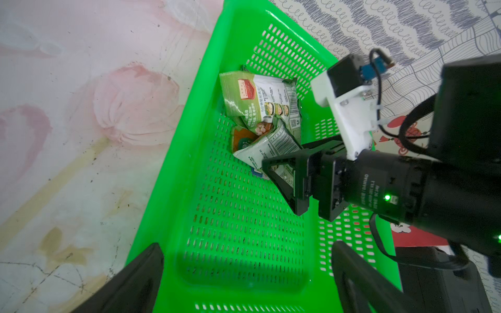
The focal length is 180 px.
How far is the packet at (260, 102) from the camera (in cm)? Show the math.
Real size ≈ 7.5 cm
Opposite edges: (256, 133), (265, 76)
Apparent size = √((265 - 256)² + (133 - 76)²) = 58 px
Distance from the camera = focal length · real size / apparent size = 180 · 7.5 / 58 = 23.3 cm
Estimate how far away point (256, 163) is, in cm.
25.1
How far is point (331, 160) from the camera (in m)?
0.166
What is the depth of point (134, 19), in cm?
24.4
